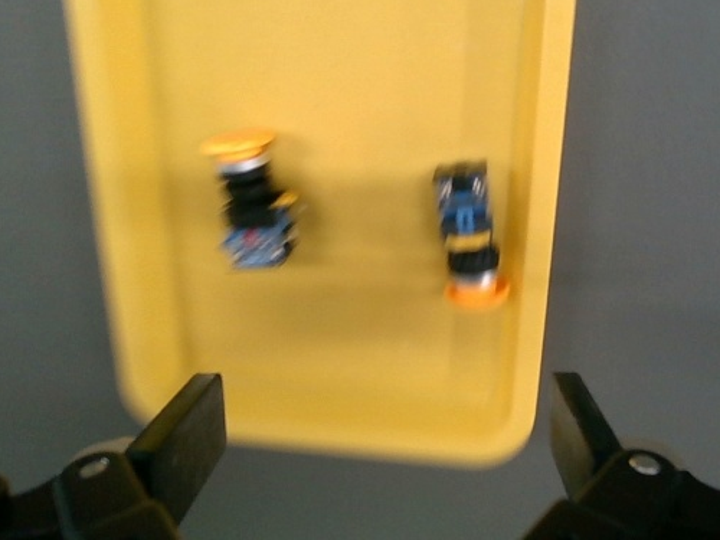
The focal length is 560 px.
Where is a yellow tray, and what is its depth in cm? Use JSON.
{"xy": [378, 20], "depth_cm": 31.5}
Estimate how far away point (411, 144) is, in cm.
33.4
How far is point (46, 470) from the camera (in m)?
0.43
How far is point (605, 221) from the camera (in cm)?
33.5
